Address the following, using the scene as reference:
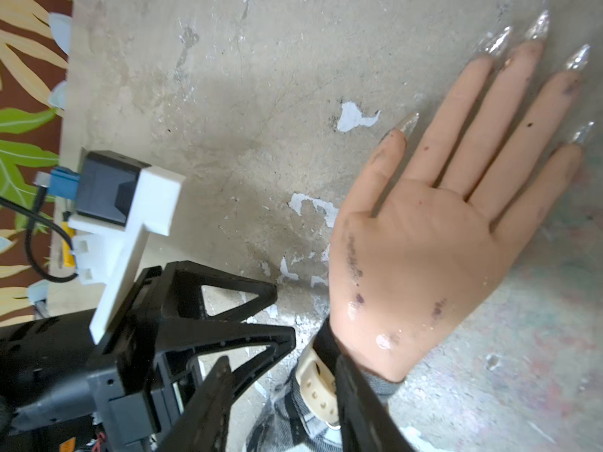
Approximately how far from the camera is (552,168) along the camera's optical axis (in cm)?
13.8

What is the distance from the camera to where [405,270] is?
14.3cm

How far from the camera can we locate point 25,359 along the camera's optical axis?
0.407 ft

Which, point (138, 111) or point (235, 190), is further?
point (138, 111)

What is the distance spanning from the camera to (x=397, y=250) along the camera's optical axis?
0.15 meters

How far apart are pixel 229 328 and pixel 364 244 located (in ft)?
0.29

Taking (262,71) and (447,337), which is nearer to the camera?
(447,337)

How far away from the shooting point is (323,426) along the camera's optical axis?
0.14 metres

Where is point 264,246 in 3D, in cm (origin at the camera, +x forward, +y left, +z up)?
(23.1, 3.5, -1.8)

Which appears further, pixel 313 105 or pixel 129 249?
pixel 313 105

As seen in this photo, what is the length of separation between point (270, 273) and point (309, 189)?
78 millimetres

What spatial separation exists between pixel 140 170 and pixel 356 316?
13.7 centimetres

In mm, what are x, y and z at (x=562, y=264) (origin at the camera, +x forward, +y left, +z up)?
(145, -136, -19)

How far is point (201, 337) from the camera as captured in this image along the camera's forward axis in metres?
0.13

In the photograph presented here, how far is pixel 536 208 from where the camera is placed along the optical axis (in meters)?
0.14

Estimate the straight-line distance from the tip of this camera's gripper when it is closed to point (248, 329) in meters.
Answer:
0.06

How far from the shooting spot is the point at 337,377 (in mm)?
94

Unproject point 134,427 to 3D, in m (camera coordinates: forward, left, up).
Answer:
(0.119, 0.083, -0.093)

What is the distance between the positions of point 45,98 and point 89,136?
0.603 ft

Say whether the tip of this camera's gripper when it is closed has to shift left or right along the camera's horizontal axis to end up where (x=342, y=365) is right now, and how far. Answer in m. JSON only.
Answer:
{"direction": "right", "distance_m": 0.021}

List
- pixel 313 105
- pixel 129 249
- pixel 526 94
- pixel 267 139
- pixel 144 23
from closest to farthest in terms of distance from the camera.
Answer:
pixel 129 249 → pixel 526 94 → pixel 313 105 → pixel 267 139 → pixel 144 23

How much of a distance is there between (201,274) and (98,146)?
349mm

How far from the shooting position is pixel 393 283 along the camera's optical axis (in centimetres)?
14.3

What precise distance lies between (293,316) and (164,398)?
115 mm

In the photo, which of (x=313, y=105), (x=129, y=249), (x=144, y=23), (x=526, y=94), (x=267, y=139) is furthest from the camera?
(x=144, y=23)

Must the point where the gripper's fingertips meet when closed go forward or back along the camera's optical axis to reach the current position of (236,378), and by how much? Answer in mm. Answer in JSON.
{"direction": "forward", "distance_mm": 58}

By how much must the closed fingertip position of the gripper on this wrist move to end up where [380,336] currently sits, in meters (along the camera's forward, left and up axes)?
(0.047, -0.050, -0.006)
